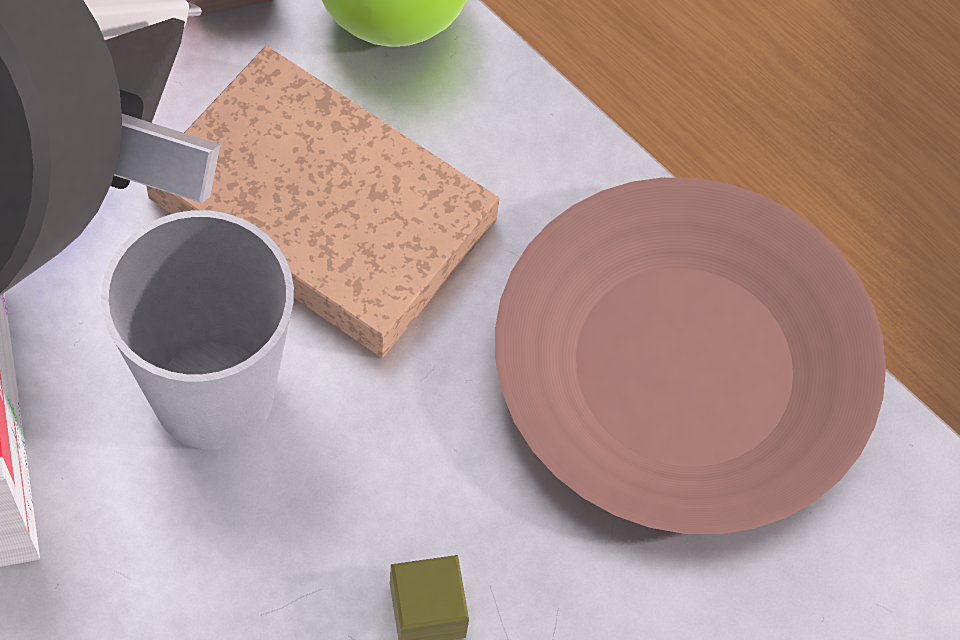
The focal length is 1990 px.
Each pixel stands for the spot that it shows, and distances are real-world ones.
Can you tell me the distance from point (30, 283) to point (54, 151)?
0.524 metres

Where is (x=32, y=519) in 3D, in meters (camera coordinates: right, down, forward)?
(-0.187, 0.084, 0.831)

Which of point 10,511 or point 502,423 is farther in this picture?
point 502,423

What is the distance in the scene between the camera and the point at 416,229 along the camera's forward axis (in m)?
0.888

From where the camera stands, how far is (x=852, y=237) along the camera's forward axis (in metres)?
2.013

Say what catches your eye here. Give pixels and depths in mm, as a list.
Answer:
- cube (429,599): 808 mm
- box (338,198): 893 mm

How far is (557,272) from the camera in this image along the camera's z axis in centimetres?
89.3

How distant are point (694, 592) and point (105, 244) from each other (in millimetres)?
307

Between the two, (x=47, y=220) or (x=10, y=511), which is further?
(x=10, y=511)

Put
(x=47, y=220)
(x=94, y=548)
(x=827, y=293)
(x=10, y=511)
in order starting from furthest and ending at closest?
(x=827, y=293) > (x=94, y=548) > (x=10, y=511) > (x=47, y=220)

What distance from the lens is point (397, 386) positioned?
880mm

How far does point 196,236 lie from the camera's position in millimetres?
811

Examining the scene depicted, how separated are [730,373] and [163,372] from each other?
0.263m

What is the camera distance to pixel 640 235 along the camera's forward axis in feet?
2.976

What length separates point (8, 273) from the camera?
1.275 ft

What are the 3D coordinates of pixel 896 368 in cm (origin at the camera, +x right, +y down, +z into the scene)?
(40.9, 4.8, 195.1)

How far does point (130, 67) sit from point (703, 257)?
0.503 metres

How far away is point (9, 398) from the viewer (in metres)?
0.823
